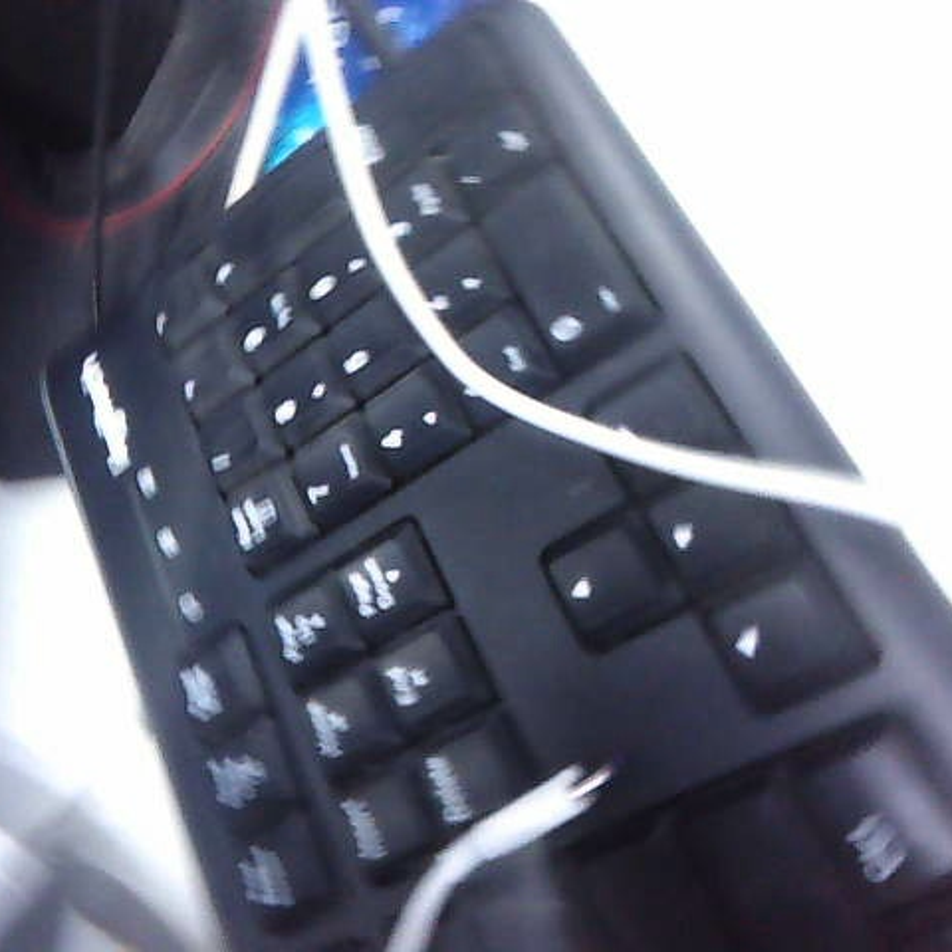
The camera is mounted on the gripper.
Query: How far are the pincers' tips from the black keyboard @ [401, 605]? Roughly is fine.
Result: 8cm.
